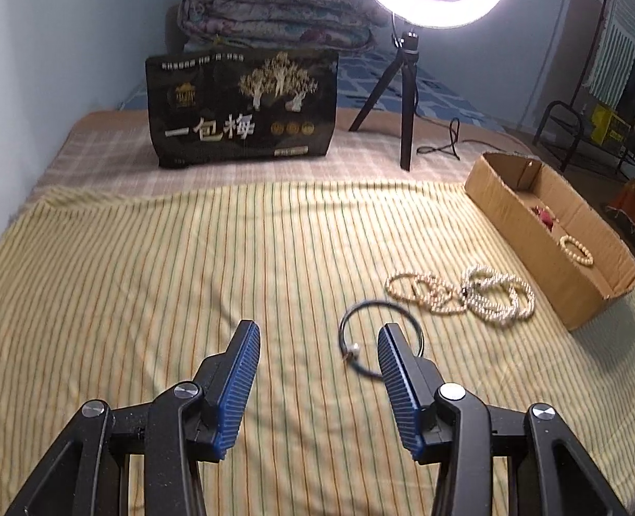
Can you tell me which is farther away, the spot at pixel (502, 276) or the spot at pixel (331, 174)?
spot at pixel (331, 174)
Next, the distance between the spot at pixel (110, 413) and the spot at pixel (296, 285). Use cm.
20.9
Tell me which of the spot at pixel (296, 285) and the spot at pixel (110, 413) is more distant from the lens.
spot at pixel (296, 285)
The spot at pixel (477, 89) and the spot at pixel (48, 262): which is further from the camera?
spot at pixel (477, 89)
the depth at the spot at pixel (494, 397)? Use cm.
21.5
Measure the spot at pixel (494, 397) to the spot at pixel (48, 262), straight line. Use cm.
41.9
